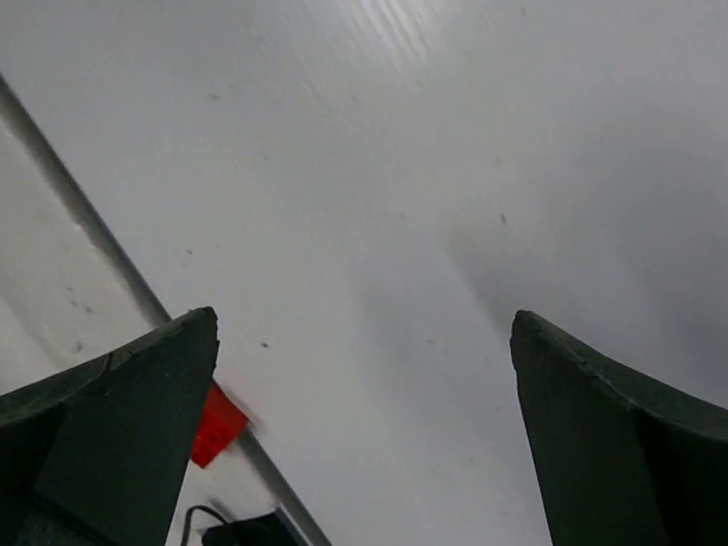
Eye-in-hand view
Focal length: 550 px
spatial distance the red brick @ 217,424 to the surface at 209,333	0.174 m
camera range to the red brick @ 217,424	0.305 m
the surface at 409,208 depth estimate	0.226 m
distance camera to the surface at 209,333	0.149 m
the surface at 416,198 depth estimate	0.223 m
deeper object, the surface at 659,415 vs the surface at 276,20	The surface at 276,20
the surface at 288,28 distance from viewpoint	0.215 m
